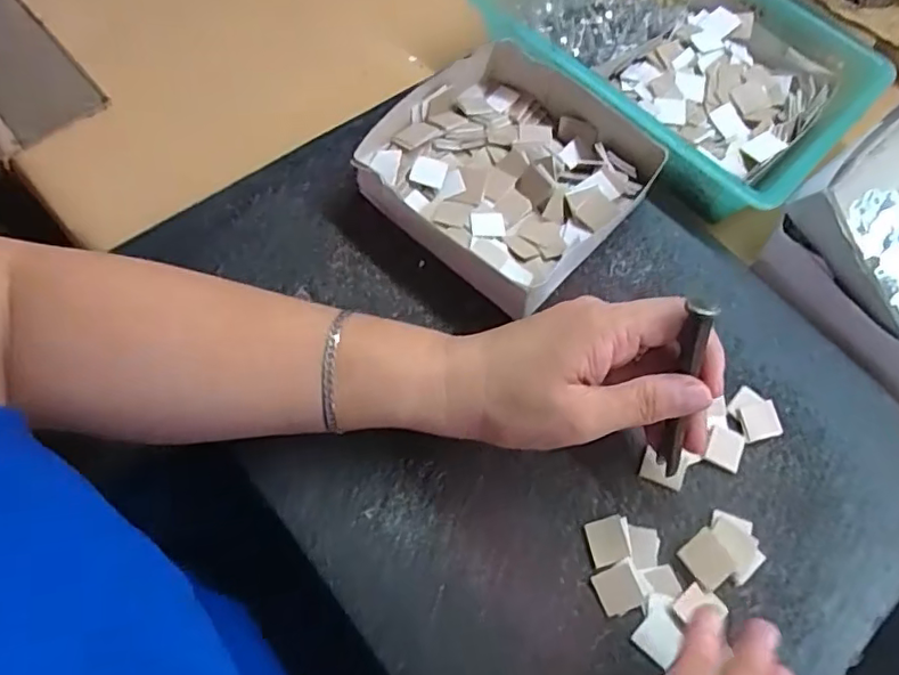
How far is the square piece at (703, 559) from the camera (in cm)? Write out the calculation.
Edge pixels: (690, 539), (724, 582)
Actual span: about 2.7 cm
Span in pixels = sqrt((724 - 690)^2 + (582 - 539)^2) = 55 px
Focal length: about 640 px
Distance from the camera = focal length * actual span / span in pixels = 640 * 2.7 / 55 = 31.4 cm
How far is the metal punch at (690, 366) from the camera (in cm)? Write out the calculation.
Edge pixels: (706, 304), (665, 475)
Actual span: about 7.9 cm
Span in pixels = sqrt((706 - 665)^2 + (475 - 304)^2) = 176 px
Distance from the camera = focal length * actual span / span in pixels = 640 * 7.9 / 176 = 28.7 cm
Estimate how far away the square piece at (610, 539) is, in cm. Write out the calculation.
Edge pixels: (601, 518), (615, 563)
Actual span: about 2.3 cm
Span in pixels = sqrt((615 - 601)^2 + (563 - 518)^2) = 47 px
Distance from the camera = focal length * actual span / span in pixels = 640 * 2.3 / 47 = 31.3 cm
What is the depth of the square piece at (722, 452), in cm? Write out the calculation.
Edge pixels: (730, 428), (718, 467)
Actual span: about 2.2 cm
Span in pixels = sqrt((730 - 718)^2 + (467 - 428)^2) = 41 px
Distance from the camera = focal length * actual span / span in pixels = 640 * 2.2 / 41 = 34.3 cm
